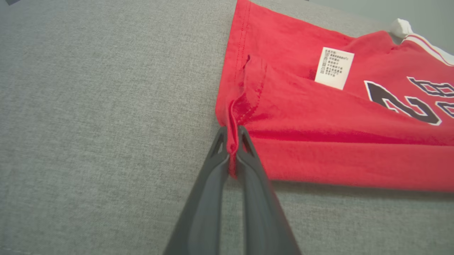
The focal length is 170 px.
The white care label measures 2.7 cm across.
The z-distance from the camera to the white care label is 14.6 cm.
